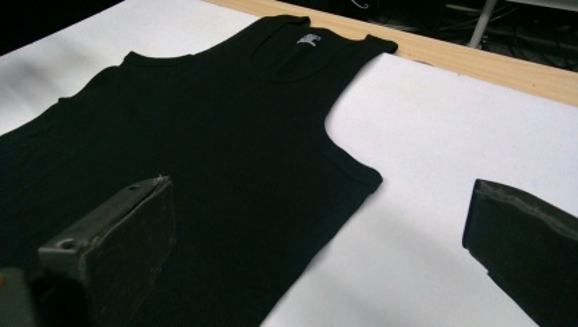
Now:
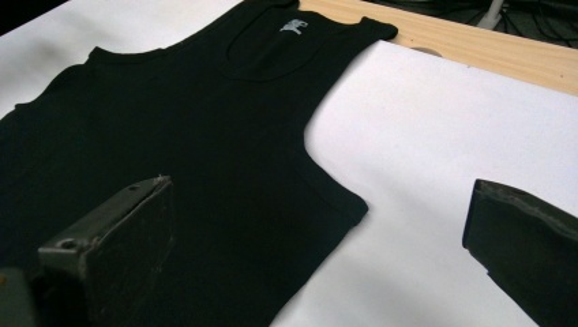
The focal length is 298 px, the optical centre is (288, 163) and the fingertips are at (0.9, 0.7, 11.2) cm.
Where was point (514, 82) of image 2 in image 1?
[496, 86]
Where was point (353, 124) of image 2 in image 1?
[366, 117]
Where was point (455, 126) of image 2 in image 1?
[450, 119]
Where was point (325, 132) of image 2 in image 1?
[342, 123]
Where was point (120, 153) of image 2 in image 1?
[161, 138]
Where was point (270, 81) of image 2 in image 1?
[292, 82]
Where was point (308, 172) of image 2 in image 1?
[331, 152]
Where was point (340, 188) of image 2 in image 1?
[359, 164]
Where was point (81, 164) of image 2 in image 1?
[125, 147]
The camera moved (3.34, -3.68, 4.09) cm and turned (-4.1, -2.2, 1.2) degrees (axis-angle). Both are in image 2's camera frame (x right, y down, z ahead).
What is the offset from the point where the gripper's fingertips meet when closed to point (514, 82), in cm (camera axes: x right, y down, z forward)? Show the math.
In image 1: (496, 86)
Lens distortion: small
Corrected for the turn = (496, 86) rotated by (4.1, 2.2, -1.2) degrees = (516, 55)
Disparity in y = 55 − 82 = -27 px
Pixels from centre = 55 − 163 = -108 px
Depth = (focal length × move down − pixels from centre × move ahead) ÷ disparity = (298 × (-3.68) − (-108) × 4.09) ÷ (-27) = (-1096.64 − (-441.72)) ÷ (-27) = -654.92 ÷ (-27) = 24.3 cm
Right of the camera ≈ 18.7 cm
Down from the camera ≈ -6.7 cm
Offset = (right, down, depth) − fingertips = (18.7, -6.7, 24.3) − (0.9, 0.7, 11.2) = (17.8, -7.4, 13.1) cm
If I closed now, would that point be between the fingertips? no
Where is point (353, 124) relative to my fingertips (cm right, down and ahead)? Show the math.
In image 1: (366, 117)
Lens distortion: small
Corrected for the turn = (366, 117) rotated by (4.1, 2.2, -1.2) degrees = (378, 92)
Disparity in y = 92 − 124 = -32 px
Pixels from centre = 92 − 163 = -71 px
Depth = (focal length × move down − pixels from centre × move ahead) ÷ disparity = (298 × (-3.68) − (-71) × 4.09) ÷ (-32) = (-1096.64 − (-290.39)) ÷ (-32) = -806.25 ÷ (-32) = 25.2 cm
Right of the camera = (x − centre x) × depth ÷ focal length = (353 − 288) × 25.2 ÷ 298 = 5.5 cm
Down from the camera = (y − centre y) × depth ÷ focal length = (124 − 163) × 25.2 ÷ 298 = -3.3 cm
Offset = (right, down, depth) − fingertips = (5.5, -3.3, 25.2) − (0.9, 0.7, 11.2) = (4.6, -4.0, 14.0) cm
If I closed now, would that point be between the fingertips? no
